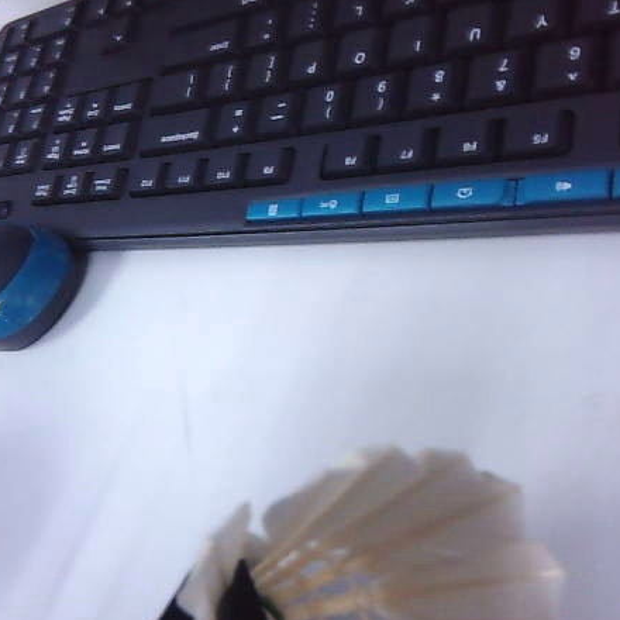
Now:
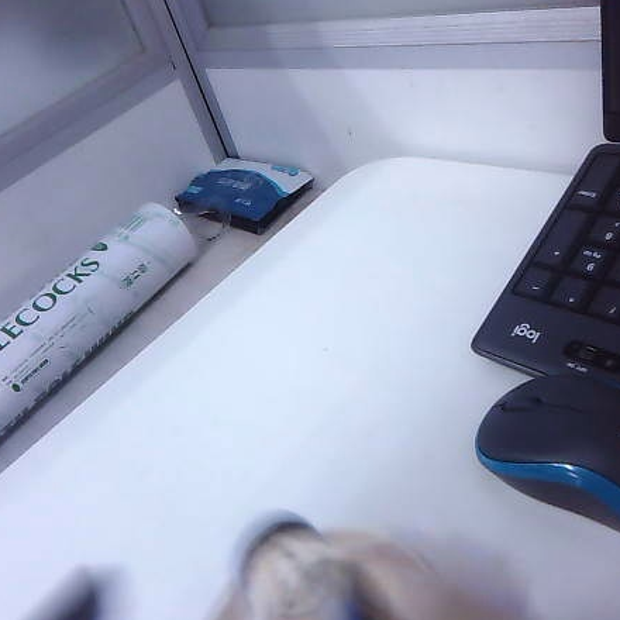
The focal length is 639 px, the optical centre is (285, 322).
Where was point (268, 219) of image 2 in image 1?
out of view
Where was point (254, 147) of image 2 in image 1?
out of view
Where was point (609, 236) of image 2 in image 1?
[0, 100]
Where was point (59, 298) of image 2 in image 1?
out of view
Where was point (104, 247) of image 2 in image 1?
out of view
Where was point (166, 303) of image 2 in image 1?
out of view
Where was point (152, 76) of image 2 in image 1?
out of view
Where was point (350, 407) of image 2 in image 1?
out of view
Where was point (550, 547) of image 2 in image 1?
out of view
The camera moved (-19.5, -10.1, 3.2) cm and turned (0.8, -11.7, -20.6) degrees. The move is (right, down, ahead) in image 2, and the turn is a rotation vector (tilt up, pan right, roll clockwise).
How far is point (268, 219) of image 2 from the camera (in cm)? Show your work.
In image 1: out of view, so can't triangulate
Depth by eye ≈ 63.8 cm
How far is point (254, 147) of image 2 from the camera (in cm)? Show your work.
In image 1: out of view, so can't triangulate
Depth by eye ≈ 70.2 cm
